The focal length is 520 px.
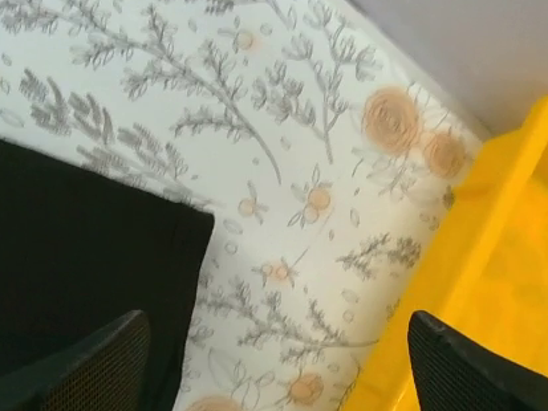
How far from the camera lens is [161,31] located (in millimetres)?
274

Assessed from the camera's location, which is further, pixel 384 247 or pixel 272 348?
pixel 384 247

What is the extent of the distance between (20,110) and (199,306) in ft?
0.419

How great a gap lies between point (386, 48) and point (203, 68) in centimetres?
11.1

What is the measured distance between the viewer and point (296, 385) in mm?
283

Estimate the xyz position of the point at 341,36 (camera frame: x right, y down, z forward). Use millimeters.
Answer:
(38, -95, 305)

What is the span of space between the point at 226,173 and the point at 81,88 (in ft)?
0.266

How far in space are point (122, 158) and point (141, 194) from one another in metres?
0.020

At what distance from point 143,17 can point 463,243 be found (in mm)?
198

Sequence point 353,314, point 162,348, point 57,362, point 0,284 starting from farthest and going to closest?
point 353,314 > point 162,348 > point 0,284 > point 57,362

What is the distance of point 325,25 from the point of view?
0.302 meters

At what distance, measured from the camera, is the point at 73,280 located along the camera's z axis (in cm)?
25.1

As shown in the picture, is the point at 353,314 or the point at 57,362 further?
the point at 353,314

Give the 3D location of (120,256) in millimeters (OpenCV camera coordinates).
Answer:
(-76, 26, 259)

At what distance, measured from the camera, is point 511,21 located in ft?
0.898

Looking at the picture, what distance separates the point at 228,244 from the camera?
27.7 cm

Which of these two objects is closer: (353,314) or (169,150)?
(169,150)

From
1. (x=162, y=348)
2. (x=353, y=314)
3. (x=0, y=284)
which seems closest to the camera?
(x=0, y=284)

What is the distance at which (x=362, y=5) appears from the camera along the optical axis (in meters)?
0.310

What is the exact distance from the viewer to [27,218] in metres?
0.247

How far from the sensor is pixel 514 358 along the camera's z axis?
327 mm

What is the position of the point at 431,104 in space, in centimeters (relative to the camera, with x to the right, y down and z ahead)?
(9.6, -6.1, 32.2)

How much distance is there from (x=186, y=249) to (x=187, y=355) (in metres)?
0.055
